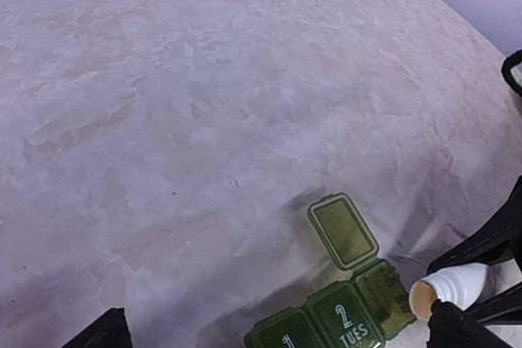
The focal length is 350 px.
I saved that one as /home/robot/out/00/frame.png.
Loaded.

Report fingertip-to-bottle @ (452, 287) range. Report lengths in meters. 0.103 m
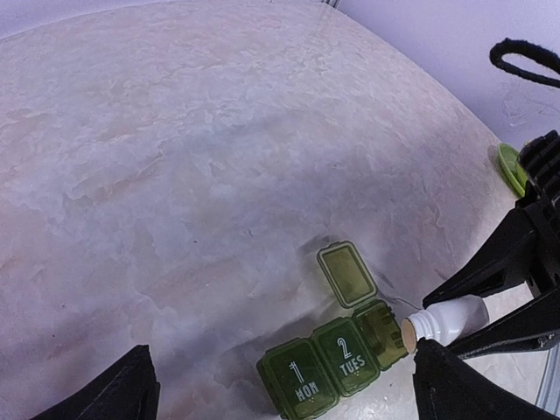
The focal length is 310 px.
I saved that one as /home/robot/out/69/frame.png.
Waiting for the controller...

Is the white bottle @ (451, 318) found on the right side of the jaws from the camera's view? Yes
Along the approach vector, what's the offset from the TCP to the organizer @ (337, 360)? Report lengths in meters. 0.034 m
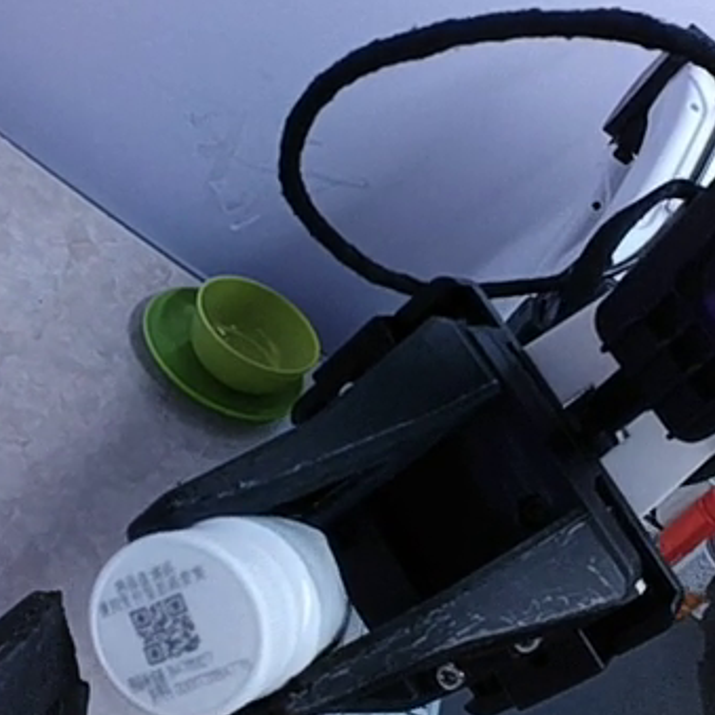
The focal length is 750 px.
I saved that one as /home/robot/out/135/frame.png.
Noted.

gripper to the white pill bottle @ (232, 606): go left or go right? Left
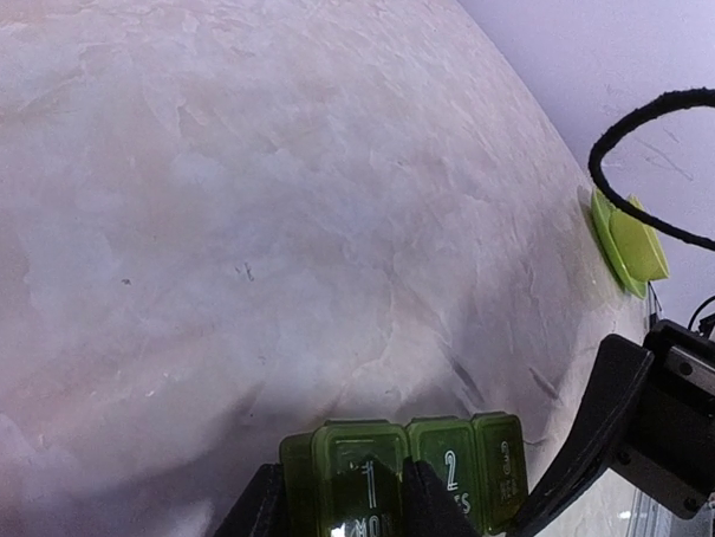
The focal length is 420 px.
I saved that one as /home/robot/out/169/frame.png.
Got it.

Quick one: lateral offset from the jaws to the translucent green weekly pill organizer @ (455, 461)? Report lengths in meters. 0.032 m to the right
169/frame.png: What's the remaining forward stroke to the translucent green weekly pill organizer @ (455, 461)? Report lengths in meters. 0.011 m
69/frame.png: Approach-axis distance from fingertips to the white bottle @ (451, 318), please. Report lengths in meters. 0.037 m
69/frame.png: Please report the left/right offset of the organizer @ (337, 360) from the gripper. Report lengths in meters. 0.028 m to the right
